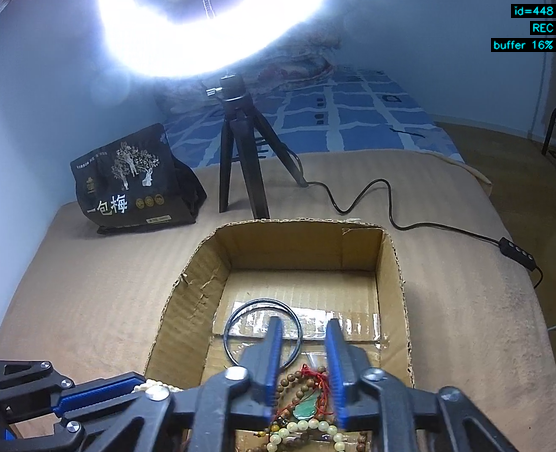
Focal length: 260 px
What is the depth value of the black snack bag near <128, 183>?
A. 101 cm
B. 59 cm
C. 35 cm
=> C
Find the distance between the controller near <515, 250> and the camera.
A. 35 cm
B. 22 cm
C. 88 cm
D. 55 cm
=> B
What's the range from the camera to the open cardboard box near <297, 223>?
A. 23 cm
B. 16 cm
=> A
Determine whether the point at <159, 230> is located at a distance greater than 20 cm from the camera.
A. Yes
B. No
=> A
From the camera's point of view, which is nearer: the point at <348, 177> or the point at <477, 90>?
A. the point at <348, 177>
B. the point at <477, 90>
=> A
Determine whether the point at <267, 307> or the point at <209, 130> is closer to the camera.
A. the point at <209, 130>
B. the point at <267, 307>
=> B
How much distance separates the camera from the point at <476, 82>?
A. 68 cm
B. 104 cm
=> B
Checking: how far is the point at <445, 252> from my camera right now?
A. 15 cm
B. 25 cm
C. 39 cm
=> B
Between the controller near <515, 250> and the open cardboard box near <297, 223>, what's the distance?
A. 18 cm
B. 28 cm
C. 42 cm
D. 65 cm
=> B
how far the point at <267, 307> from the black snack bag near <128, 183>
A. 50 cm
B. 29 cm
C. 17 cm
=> B
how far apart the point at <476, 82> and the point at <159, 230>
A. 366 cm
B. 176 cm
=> B
